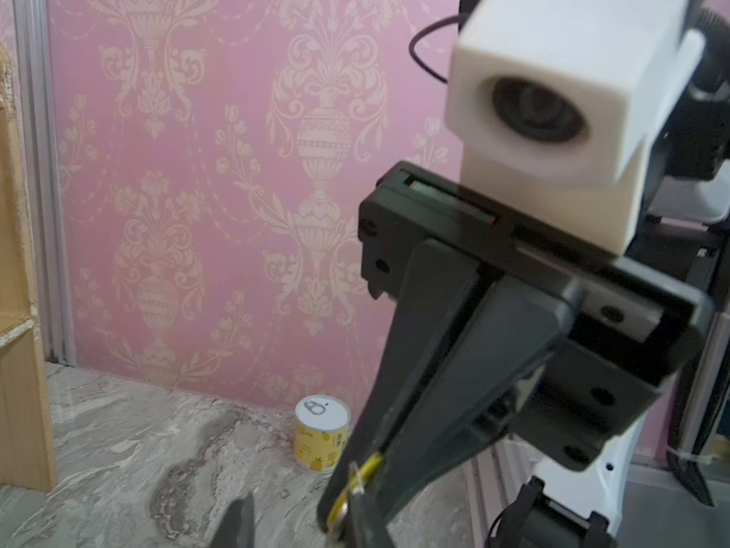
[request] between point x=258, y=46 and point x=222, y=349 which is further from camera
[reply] point x=222, y=349
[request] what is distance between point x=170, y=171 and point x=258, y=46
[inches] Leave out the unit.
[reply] 9
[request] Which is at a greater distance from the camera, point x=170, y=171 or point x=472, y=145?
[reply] point x=170, y=171
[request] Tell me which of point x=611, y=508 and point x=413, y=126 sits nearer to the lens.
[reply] point x=611, y=508
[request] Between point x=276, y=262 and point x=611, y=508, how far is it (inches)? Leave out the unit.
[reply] 20
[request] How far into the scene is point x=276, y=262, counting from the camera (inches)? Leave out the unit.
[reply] 29
